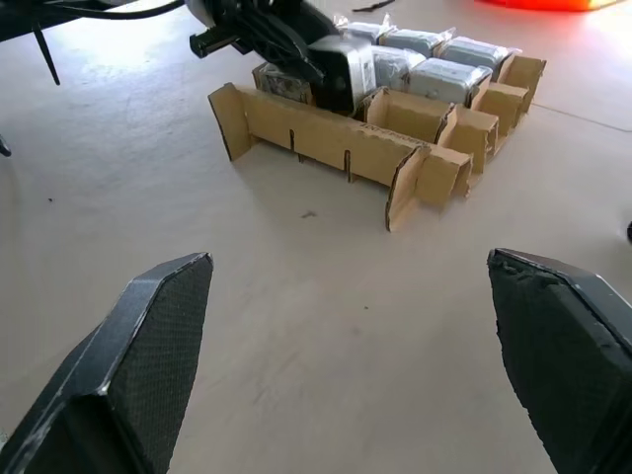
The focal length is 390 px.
depth at the tray at (346, 148) - 0.246 meters.
nearer of the point at (299, 279) and the point at (363, 339) - The point at (363, 339).
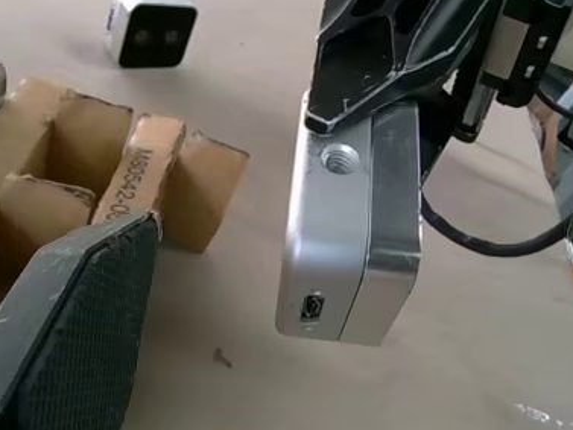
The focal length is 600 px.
depth at the point at (514, 207) - 0.359 meters.
nearer of the point at (368, 368) and the point at (163, 99) - The point at (368, 368).
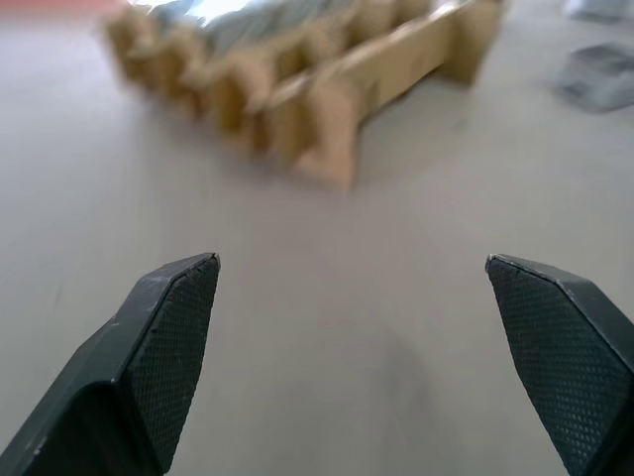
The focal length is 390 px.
depth at the tray at (327, 83) - 0.155 meters.
nearer of the point at (580, 430) and the point at (370, 83) - The point at (580, 430).
